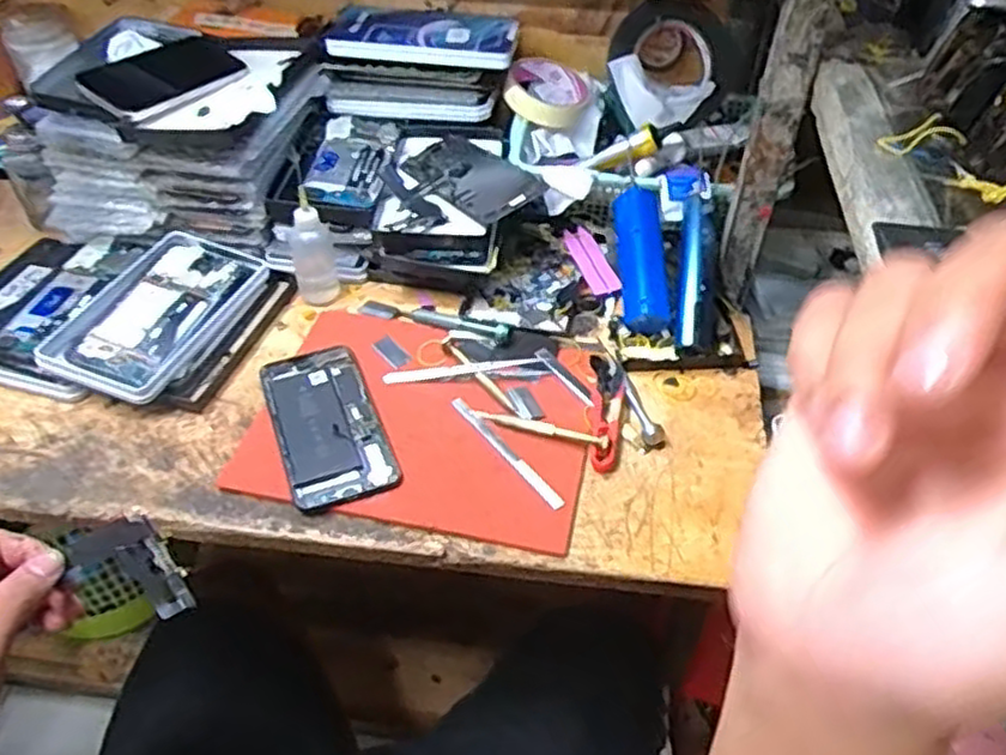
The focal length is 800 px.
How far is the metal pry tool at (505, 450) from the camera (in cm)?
60.1
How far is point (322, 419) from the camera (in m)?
0.61
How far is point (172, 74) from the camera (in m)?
0.74
